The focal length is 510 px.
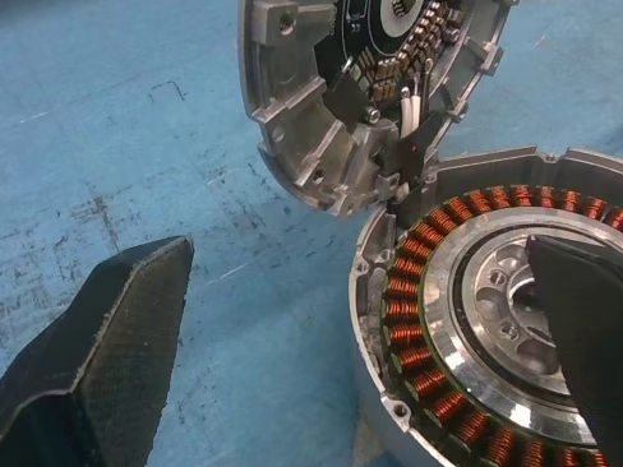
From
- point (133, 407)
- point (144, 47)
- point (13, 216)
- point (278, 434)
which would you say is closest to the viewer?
point (133, 407)

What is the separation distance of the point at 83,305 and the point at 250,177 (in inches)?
4.65

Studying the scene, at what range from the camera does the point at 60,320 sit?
0.068 m

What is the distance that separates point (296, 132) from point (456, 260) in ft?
0.171

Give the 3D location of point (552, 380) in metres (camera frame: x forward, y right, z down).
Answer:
(0.103, 0.049, 0.030)

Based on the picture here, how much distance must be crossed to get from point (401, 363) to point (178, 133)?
0.136 meters

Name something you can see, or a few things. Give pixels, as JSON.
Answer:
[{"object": "dark circuit ring", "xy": [390, 8]}]

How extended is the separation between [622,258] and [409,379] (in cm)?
5.0

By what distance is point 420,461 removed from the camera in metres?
0.102

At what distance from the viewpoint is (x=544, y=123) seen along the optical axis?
0.199m

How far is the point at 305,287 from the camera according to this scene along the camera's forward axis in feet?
0.507

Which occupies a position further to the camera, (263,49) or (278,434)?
(278,434)

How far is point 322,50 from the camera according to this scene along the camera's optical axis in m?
0.103

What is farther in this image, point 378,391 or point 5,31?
point 5,31

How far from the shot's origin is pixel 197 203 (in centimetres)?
17.9

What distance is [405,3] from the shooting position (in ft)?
0.377

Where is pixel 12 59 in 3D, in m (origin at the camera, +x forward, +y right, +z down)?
(0.257, -0.156, -0.091)

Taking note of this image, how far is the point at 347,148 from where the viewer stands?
0.392ft
